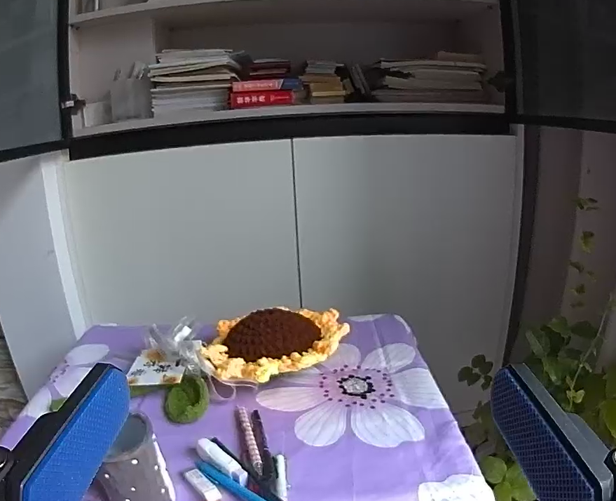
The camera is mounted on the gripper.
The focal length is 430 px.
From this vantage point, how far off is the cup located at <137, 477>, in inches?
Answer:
roughly 13.0 inches
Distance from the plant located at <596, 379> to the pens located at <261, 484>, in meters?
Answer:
roughly 0.569 meters
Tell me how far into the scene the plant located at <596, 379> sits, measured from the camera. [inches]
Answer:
roughly 23.2 inches
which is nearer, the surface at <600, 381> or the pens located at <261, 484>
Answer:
the pens located at <261, 484>
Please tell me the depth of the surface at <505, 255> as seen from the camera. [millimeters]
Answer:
roughly 995 millimeters
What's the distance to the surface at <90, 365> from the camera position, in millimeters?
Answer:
roughly 627 millimeters
